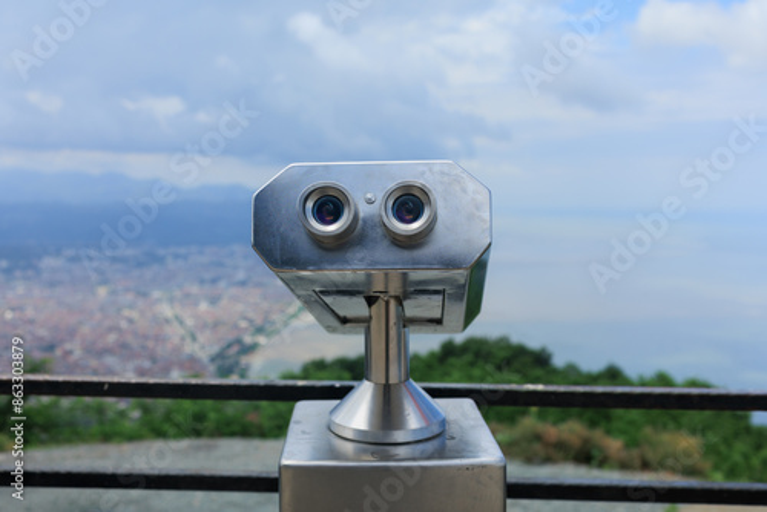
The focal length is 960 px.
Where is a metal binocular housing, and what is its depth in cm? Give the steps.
Position in the image: (379, 272)
Opposite edges: (358, 164), (413, 440)
Apparent size = √((413 − 358)² + (440 − 164)²) = 281 px
Physical size ≈ 24.5 cm
Depth = focal length × physical size ÷ apparent size = 960 × 24.5 ÷ 281 = 83.7 cm
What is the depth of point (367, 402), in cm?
97.7
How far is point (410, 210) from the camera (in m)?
0.835
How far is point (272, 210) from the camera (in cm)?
84.3
